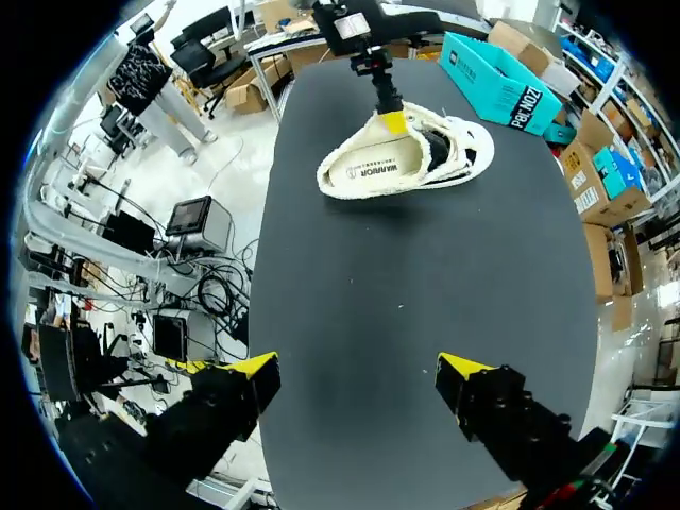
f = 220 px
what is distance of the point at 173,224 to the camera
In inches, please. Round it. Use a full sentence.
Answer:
From where the picture was taken, the point at 173,224 is about 32 inches away.
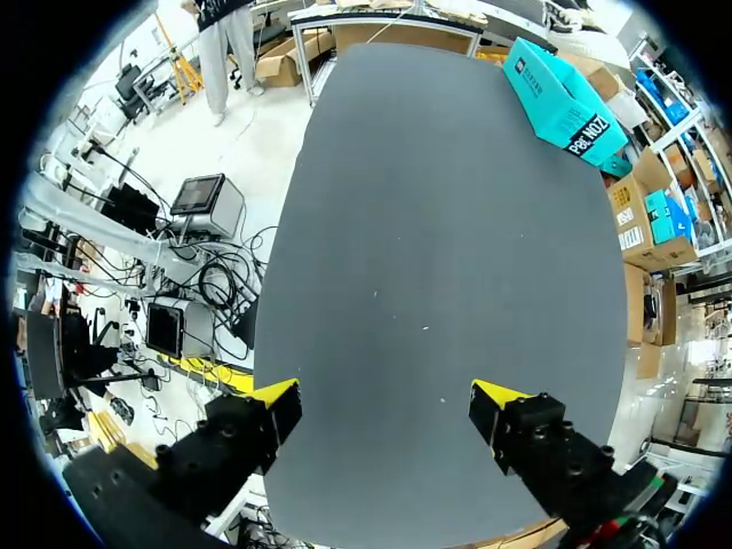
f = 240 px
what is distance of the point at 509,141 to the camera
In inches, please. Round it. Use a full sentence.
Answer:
From where the picture was taken, the point at 509,141 is about 14 inches away.
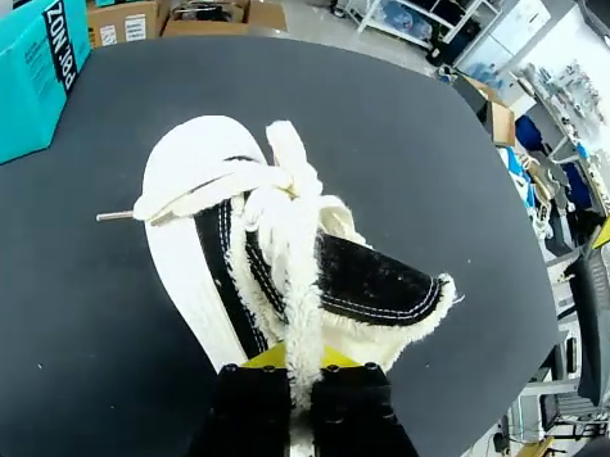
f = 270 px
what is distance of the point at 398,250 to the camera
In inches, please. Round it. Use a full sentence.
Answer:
From where the picture was taken, the point at 398,250 is about 11 inches away.
